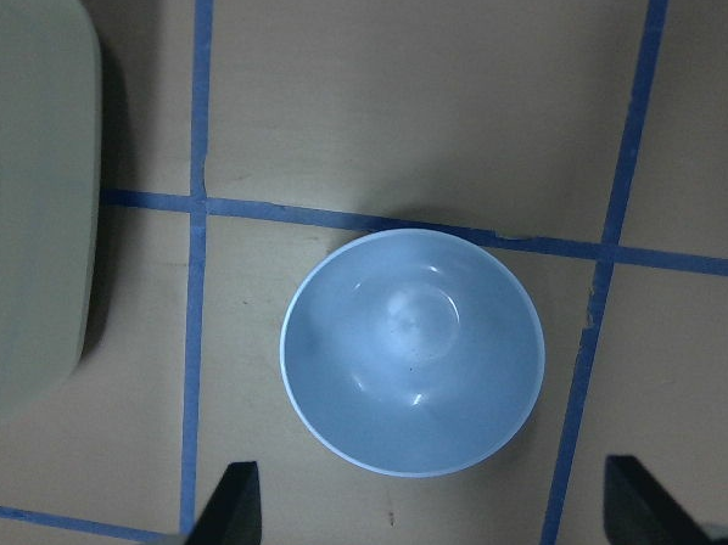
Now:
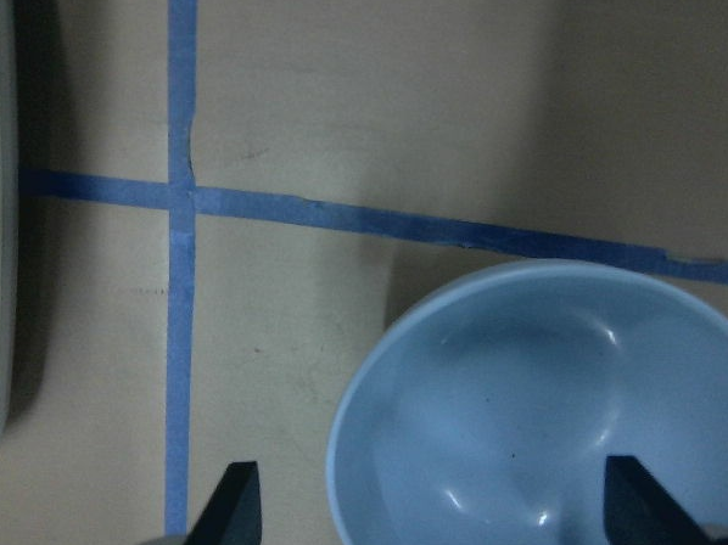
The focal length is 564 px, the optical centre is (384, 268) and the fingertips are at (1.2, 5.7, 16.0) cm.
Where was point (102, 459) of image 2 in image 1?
[142, 380]
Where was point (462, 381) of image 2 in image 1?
[371, 315]
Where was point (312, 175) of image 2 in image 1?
[277, 189]
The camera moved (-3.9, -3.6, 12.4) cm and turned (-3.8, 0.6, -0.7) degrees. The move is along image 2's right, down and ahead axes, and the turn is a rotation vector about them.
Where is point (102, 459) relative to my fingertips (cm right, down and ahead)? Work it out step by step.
Match in image 1: (142, 380)
Lens distortion: small
With the camera's turn undone = (142, 380) rotated by (3.8, -0.6, 0.7) degrees = (136, 339)
Shift in y = 339 - 459 = -120 px
Pixels from centre = 339 - 268 = 71 px
Depth = (focal length · move down - pixels from centre · move ahead) / shift = (564 · (-3.6) - 71 · 12.4) / (-120) = (-2030.4 - 880.4) / (-120) = -2910.8 / (-120) = 24.3 cm
Right of the camera = (x - centre x) · depth / focal length = (102 - 384) · 24.3 / 564 = -12.2 cm
Down from the camera = (y - centre y) · depth / focal length = (459 - 268) · 24.3 / 564 = 8.2 cm
From the fingertips = (right, down, depth) - fingertips = (-12.2, 8.2, 24.3) - (1.2, 5.7, 16.0) = (-13.4, 2.5, 8.3) cm
Between the fingers? no
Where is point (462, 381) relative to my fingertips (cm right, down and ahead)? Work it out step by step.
Match in image 1: (371, 315)
Lens distortion: small
With the camera's turn undone = (371, 315) rotated by (3.8, -0.6, 0.7) degrees = (365, 277)
Shift in y = 277 - 381 = -104 px
Pixels from centre = 277 - 268 = 9 px
Depth = (focal length · move down - pixels from centre · move ahead) / shift = (564 · (-3.6) - 9 · 12.4) / (-104) = (-2030.4 - 111.6) / (-104) = -2142 / (-104) = 20.6 cm
Right of the camera = (x - centre x) · depth / focal length = (462 - 384) · 20.6 / 564 = 2.8 cm
Down from the camera = (y - centre y) · depth / focal length = (381 - 268) · 20.6 / 564 = 4.1 cm
From the fingertips = (right, down, depth) - fingertips = (2.8, 4.1, 20.6) - (1.2, 5.7, 16.0) = (1.6, -1.6, 4.6) cm
Between the fingers? no
